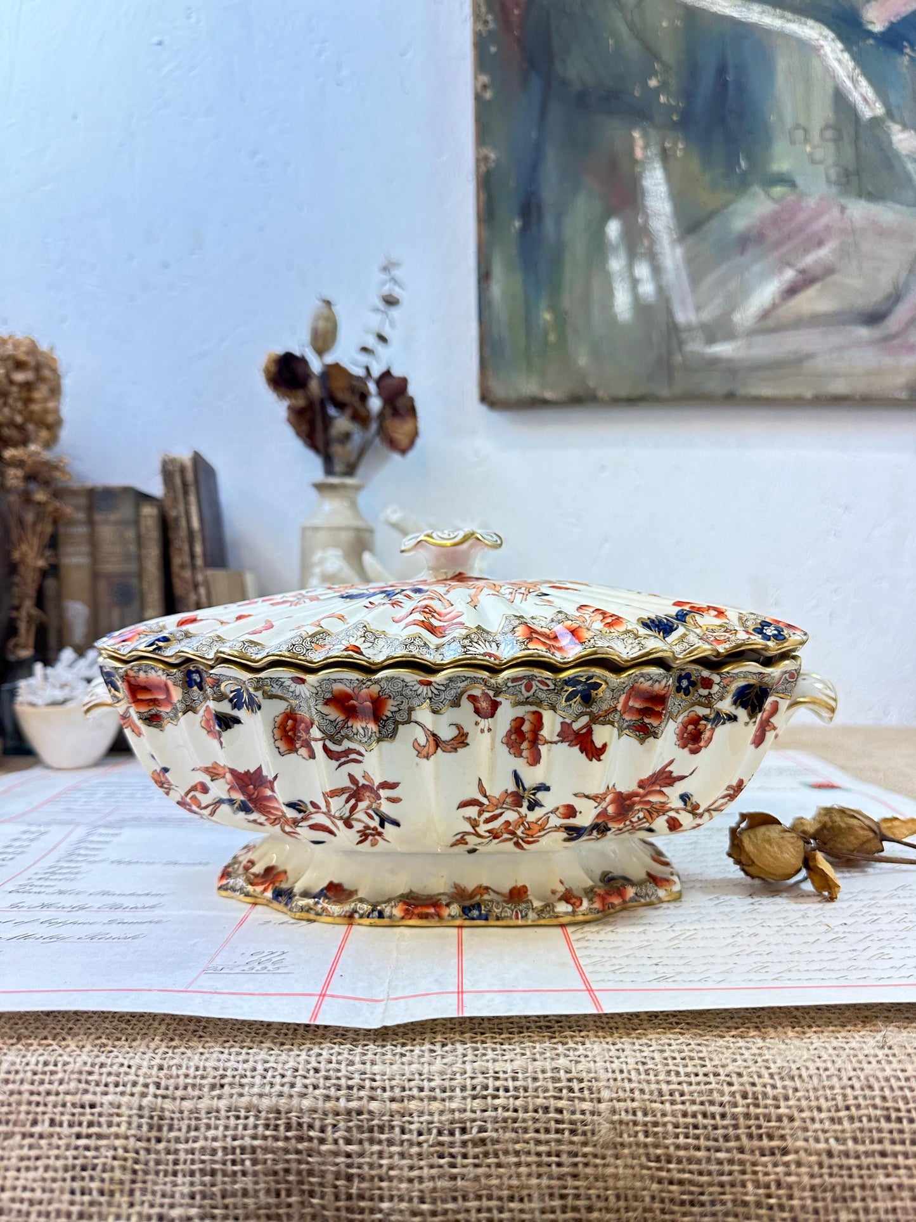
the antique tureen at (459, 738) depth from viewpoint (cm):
34.8
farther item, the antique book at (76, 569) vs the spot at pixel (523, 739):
antique book at (76, 569)
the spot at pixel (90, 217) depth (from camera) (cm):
77.7
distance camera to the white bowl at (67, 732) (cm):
64.1
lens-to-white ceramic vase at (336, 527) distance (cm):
69.4
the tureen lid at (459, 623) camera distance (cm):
35.4
